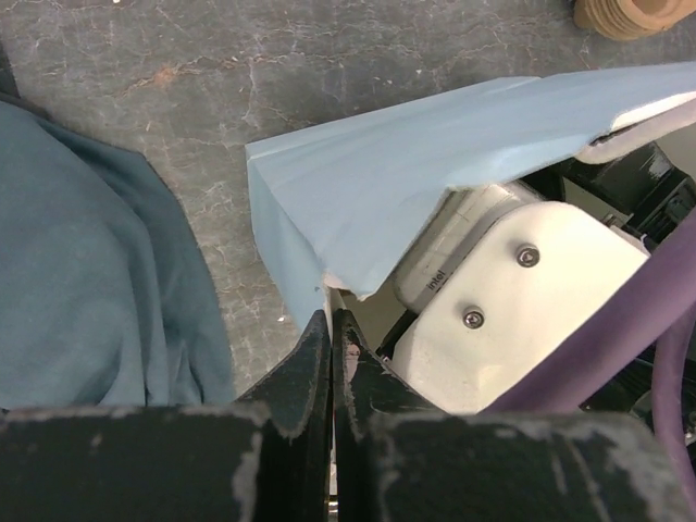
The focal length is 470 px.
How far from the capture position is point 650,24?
34.4 centimetres

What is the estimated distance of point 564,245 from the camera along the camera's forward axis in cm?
11.6

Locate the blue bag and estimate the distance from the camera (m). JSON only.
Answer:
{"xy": [393, 185], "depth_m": 0.130}

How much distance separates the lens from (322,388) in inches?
3.47

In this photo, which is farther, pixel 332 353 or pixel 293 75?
pixel 293 75

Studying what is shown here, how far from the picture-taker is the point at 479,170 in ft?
0.399

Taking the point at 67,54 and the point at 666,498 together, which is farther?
the point at 67,54

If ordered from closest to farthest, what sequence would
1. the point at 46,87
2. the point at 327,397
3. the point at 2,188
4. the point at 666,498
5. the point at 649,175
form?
the point at 666,498 → the point at 327,397 → the point at 649,175 → the point at 2,188 → the point at 46,87

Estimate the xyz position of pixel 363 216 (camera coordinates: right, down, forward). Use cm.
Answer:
(0.4, -1.2, 12.8)

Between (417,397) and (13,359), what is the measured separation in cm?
24.0

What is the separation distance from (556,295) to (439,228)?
3.3 cm

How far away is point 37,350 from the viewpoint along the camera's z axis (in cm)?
23.8

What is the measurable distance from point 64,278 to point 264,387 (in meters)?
0.206

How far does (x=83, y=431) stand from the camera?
1.27 inches

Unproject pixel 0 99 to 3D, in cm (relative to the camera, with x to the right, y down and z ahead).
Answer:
(-22.1, -10.3, 29.3)

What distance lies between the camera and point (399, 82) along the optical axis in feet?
1.228

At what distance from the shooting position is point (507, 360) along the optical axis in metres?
0.120
